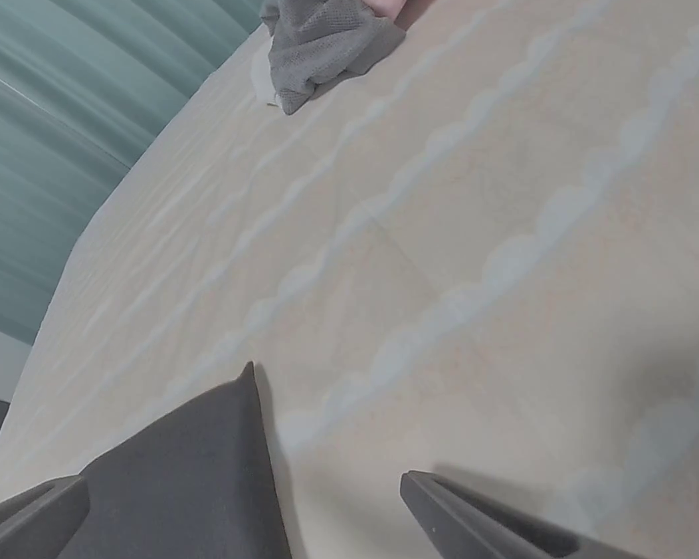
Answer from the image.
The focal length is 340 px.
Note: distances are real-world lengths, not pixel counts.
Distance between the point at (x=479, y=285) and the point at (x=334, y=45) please 26.8 centimetres or so.
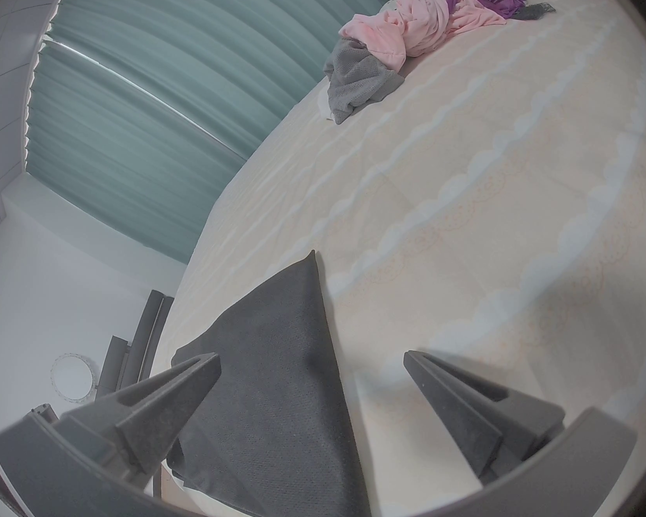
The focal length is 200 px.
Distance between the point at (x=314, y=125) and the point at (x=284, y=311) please 44.9 centimetres or so.
